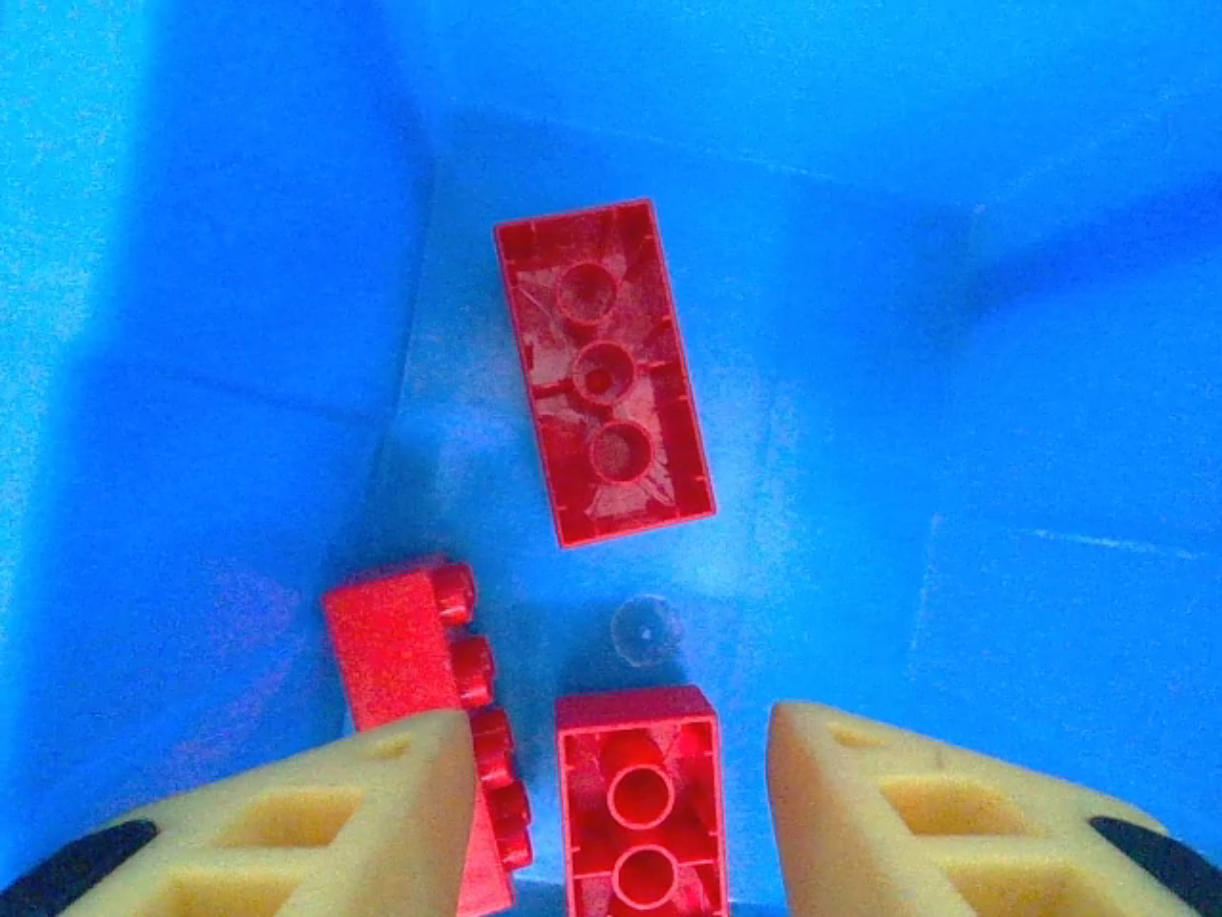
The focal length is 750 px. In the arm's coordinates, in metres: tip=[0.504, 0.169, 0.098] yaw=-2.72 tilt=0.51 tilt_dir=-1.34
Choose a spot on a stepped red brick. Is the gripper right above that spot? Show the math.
Stepped red brick: pixel (409, 658)
Where the gripper would land: (586, 636)
Offset right in the image ≈ -0.032 m
Offset up in the image ≈ 0.004 m
Image right, in the arm's axes = (cos(yaw), sin(yaw)) = (cos(-2.72), sin(-2.72)) = (-0.912, -0.409)
Image up, in the arm's axes = (-sin(yaw), cos(yaw)) = (0.409, -0.912)
Move = offset right × image right + offset up × image up = -0.032 × (-0.912, -0.409) + 0.004 × (0.409, -0.912) = (0.031, 0.009) m
New position = tip + move = (0.504, 0.169) + (0.031, 0.009) = (0.535, 0.178) m
Length of the move = √(0.031² + 0.009²) = 0.032 m
Lined up (within 0.02 m)? 0.032 ≥ 0.02, so no
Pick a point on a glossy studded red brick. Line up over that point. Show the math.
Glossy studded red brick: pixel (587, 285)
Where the gripper would land: (586, 636)
Offset right in the image ≈ 0.001 m
Offset up in the image ≈ 0.073 m
Image right, in the arm's axes = (cos(yaw), sin(yaw)) = (cos(-2.72), sin(-2.72)) = (-0.912, -0.409)
Image up, in the arm's axes = (-sin(yaw), cos(yaw)) = (0.409, -0.912)
Move = offset right × image right + offset up × image up = 0.001 × (-0.912, -0.409) + 0.073 × (0.409, -0.912) = (0.029, -0.067) m
New position = tip + move = (0.504, 0.169) + (0.029, -0.067) = (0.533, 0.102) m
Length of the move = √(0.029² + (-0.067)²) = 0.073 m
Lined up before the move (within 0.02 m)? 0.073 ≥ 0.02, so no
